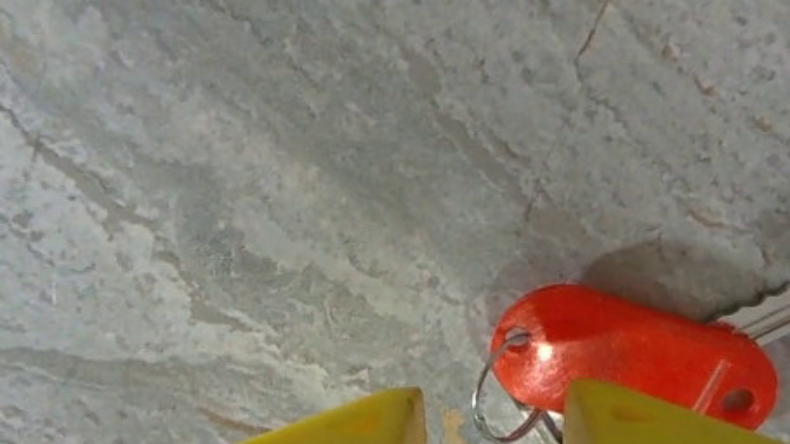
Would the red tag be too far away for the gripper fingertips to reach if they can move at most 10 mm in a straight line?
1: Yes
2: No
1
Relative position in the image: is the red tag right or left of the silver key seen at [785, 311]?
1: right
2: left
2
